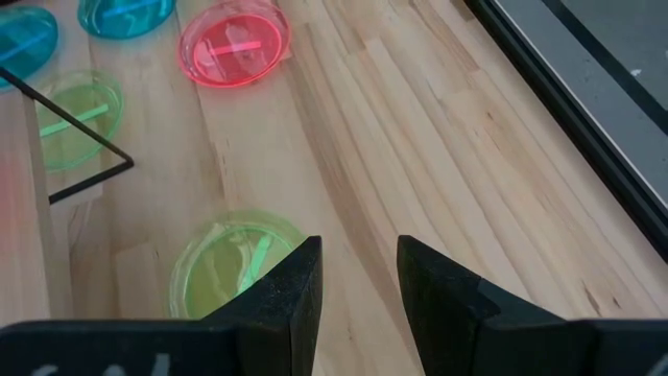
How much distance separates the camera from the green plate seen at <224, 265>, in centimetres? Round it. 36 cm
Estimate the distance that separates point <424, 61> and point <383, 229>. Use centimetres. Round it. 23 cm
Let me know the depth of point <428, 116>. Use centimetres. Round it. 41 cm
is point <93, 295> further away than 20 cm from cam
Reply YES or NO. YES
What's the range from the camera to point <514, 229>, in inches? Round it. 14 in
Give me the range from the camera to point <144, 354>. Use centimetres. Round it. 4 cm
